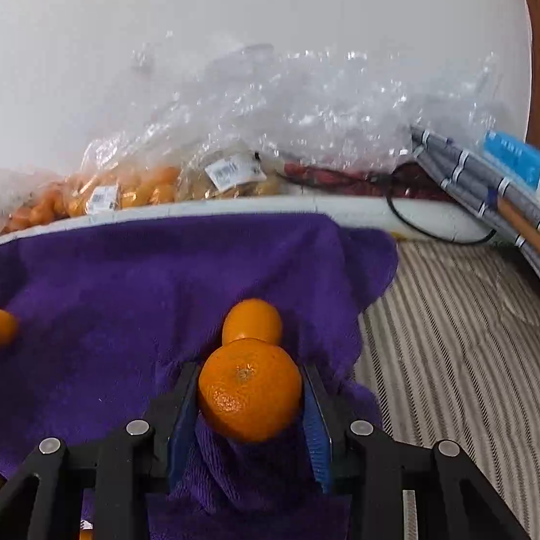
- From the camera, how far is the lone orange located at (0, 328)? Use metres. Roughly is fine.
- 0.18 metres
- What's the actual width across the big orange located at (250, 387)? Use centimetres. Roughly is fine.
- 4 centimetres
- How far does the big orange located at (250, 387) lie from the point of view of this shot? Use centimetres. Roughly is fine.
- 10 centimetres
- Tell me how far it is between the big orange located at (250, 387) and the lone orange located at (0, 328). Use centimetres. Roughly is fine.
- 22 centimetres
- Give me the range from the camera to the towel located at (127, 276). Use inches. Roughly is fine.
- 9 inches
